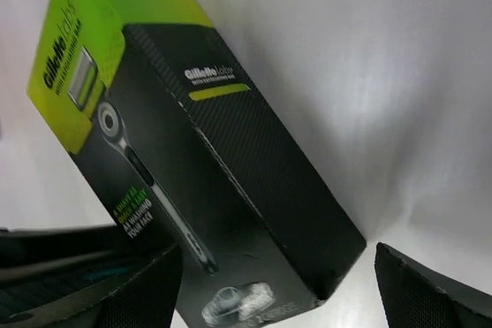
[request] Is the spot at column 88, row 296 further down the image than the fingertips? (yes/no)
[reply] yes
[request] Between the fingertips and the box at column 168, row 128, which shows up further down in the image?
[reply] the fingertips
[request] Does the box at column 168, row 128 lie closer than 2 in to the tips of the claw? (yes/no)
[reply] no
